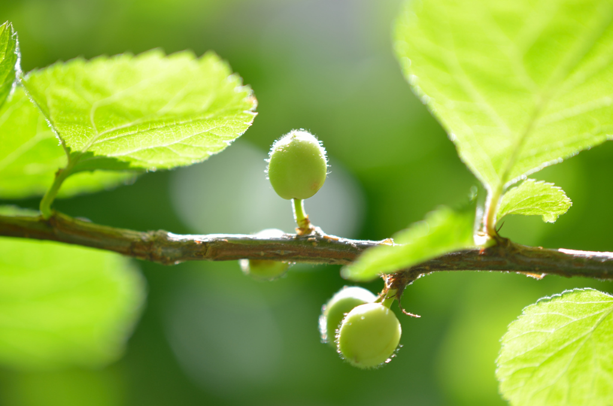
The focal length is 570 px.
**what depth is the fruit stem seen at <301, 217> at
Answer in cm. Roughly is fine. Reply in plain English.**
Somewhere near 8 cm.

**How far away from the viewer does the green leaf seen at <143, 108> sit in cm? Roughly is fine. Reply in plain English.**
Estimated at 7 cm.

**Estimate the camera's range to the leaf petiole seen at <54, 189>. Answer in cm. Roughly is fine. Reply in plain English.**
I'd say 8 cm.

